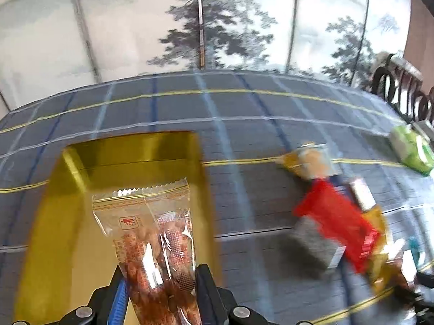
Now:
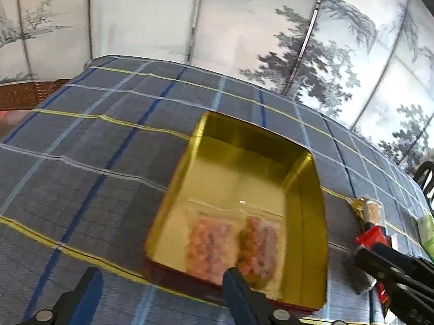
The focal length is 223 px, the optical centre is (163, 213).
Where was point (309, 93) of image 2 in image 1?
[228, 52]
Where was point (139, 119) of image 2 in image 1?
[27, 178]
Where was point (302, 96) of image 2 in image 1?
[220, 58]
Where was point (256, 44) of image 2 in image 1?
[152, 29]
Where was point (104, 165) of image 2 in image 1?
[3, 243]
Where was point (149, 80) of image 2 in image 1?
[38, 127]
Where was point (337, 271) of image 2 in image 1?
[273, 265]
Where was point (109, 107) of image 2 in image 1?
[4, 177]
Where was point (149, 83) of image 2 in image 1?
[38, 129]
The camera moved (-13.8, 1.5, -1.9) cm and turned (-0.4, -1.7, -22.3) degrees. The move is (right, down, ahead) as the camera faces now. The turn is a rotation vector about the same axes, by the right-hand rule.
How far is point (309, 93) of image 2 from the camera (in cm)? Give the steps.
In image 1: (228, 52)
Lens distortion: too large to triangulate
Estimated depth ≈ 78.7 cm
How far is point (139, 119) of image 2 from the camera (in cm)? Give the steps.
In image 1: (27, 178)
Lens distortion: too large to triangulate
Estimated depth ≈ 34.0 cm
